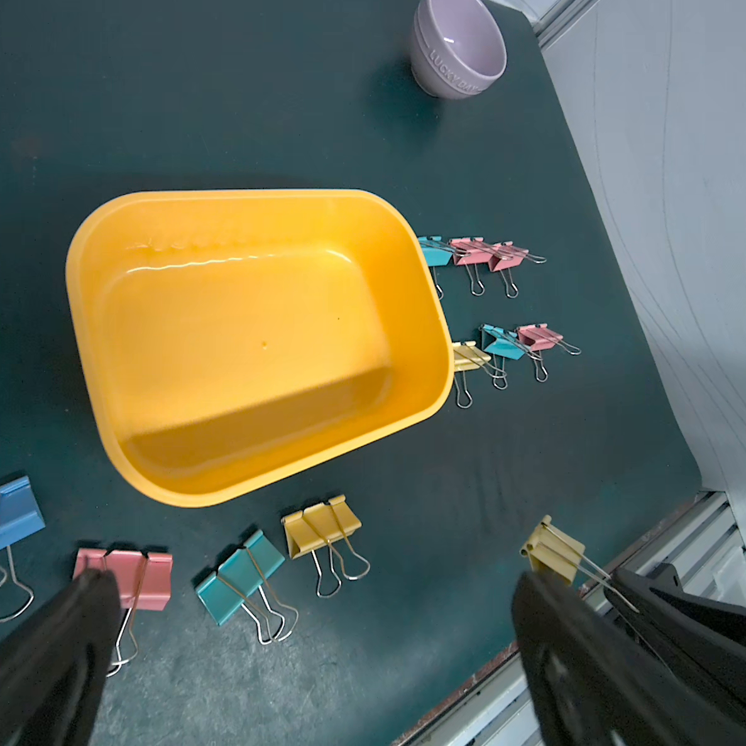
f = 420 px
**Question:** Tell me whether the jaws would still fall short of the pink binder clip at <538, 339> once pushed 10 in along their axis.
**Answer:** Yes.

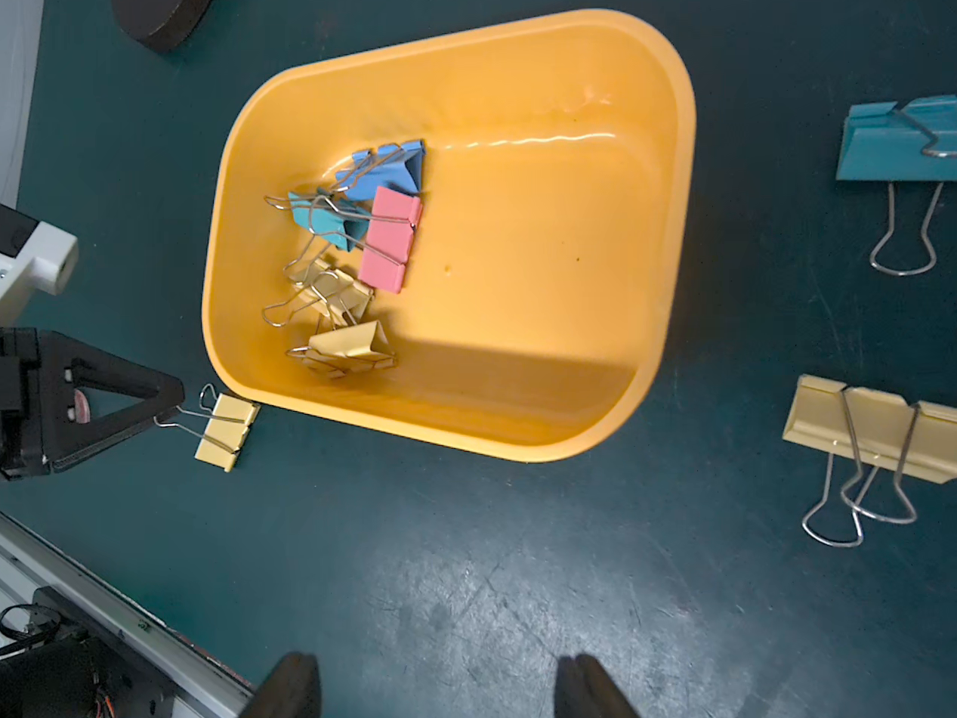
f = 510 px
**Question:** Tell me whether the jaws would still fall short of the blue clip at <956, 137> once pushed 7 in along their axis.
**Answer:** No.

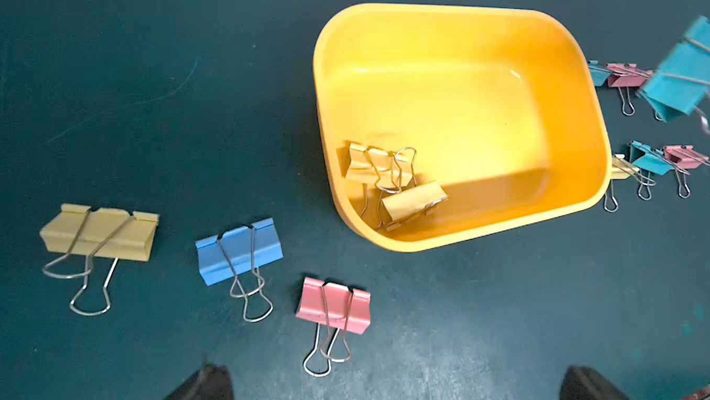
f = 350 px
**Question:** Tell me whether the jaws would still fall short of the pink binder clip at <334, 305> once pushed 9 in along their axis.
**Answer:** No.

